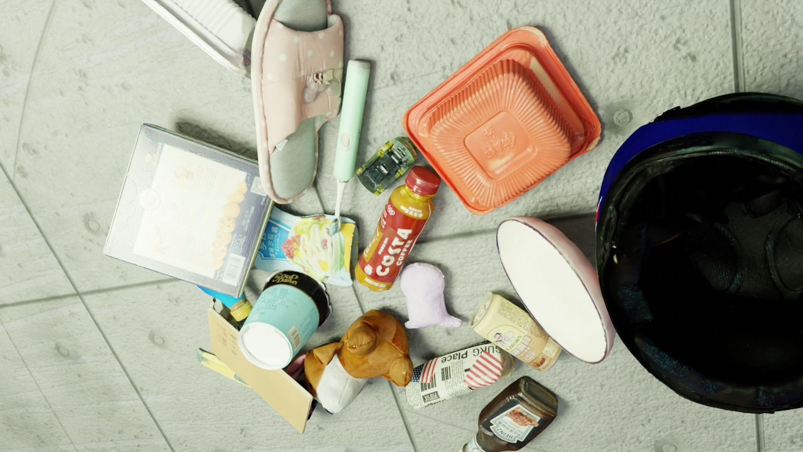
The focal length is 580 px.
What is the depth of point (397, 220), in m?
0.706
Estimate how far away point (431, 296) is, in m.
0.764
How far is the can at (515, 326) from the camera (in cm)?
76.2
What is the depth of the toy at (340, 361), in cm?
83.3
